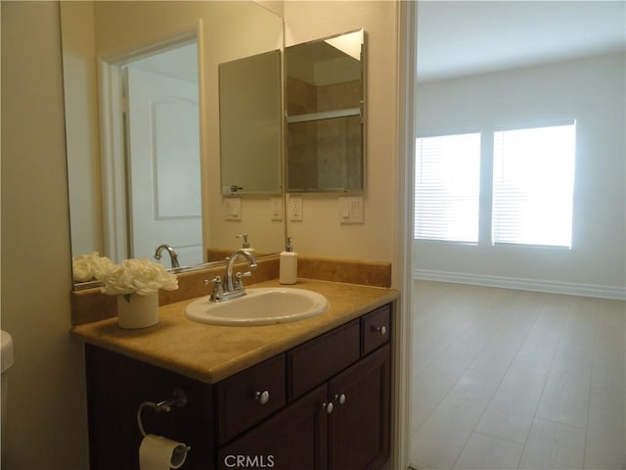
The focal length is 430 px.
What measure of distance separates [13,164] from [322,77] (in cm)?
127

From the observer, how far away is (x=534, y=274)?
500 centimetres

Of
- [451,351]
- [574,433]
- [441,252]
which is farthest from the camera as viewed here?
[441,252]

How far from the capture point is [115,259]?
1.37 m

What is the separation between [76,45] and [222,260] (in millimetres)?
895

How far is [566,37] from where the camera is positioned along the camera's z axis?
12.9ft

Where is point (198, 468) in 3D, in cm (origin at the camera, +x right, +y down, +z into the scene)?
(-27, 54, 99)

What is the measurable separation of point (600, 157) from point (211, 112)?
4.45 m

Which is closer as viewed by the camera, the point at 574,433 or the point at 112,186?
the point at 112,186

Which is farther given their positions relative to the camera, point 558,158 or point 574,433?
point 558,158

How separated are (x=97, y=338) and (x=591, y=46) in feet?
16.1

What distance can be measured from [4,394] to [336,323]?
2.83ft

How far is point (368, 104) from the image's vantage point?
176cm

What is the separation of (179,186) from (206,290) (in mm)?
409

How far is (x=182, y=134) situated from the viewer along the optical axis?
1.63 m

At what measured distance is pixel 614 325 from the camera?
3.68m

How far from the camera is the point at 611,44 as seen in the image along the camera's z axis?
13.5 feet

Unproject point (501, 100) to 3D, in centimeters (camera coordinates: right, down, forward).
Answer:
(220, -157, 504)

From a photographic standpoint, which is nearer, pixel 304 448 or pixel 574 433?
pixel 304 448

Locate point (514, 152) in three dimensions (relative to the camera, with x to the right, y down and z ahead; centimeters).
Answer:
(234, -96, 501)

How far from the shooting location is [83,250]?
4.11 feet

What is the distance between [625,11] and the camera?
11.1 ft

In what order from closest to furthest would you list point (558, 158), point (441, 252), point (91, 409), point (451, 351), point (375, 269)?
point (91, 409), point (375, 269), point (451, 351), point (558, 158), point (441, 252)
